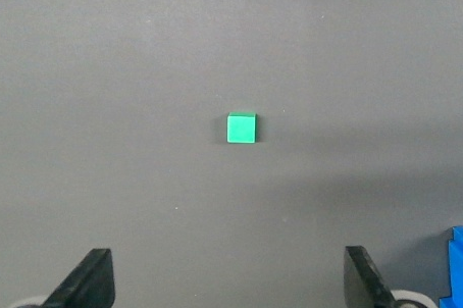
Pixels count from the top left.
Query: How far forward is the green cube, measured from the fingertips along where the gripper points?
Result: 38.2 cm
